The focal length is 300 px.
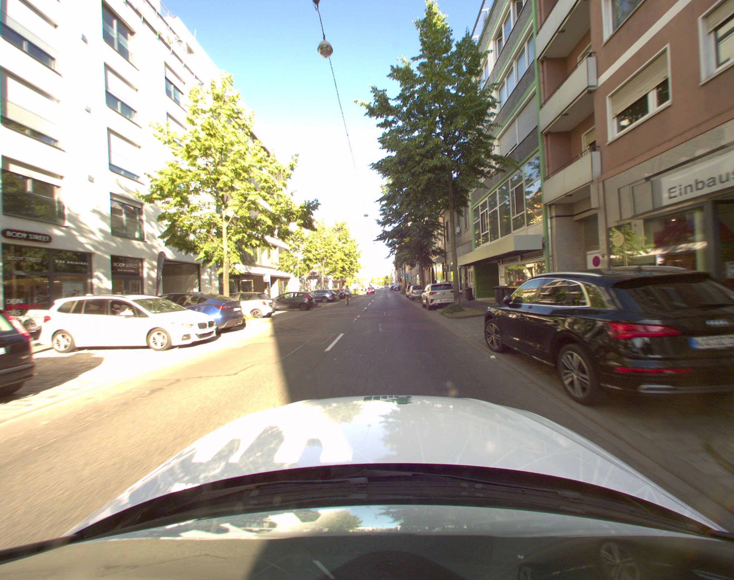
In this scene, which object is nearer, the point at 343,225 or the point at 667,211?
the point at 667,211

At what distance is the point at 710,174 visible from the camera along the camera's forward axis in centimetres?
539

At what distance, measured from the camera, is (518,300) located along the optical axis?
17.3 feet

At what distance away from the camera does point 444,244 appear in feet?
105

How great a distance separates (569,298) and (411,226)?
64.2 feet

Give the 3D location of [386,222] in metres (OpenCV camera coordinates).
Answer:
(1.75, -5.83, 25.83)

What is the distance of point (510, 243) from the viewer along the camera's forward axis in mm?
11869

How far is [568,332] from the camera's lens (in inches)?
140

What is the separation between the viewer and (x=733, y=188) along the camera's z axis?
5121mm

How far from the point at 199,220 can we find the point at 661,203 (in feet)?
57.0

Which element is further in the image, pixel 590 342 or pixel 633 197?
pixel 633 197

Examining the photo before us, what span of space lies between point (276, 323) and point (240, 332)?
2356 millimetres

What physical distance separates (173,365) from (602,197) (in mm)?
12278

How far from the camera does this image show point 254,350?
25.1ft

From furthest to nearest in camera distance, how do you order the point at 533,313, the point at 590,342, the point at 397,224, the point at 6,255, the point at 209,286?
the point at 397,224 > the point at 209,286 > the point at 6,255 > the point at 533,313 > the point at 590,342

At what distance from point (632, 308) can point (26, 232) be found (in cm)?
1691

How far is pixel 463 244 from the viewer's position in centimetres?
2380

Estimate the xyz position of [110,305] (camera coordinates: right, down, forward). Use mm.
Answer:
(-7422, 431, 9055)

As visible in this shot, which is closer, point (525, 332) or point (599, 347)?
point (599, 347)

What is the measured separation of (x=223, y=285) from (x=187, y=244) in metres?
3.56

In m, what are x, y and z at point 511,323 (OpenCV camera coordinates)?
(2.72, 0.62, 5.41)

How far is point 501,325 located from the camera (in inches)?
231

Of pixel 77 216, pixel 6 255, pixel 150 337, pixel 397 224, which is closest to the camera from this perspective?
pixel 150 337
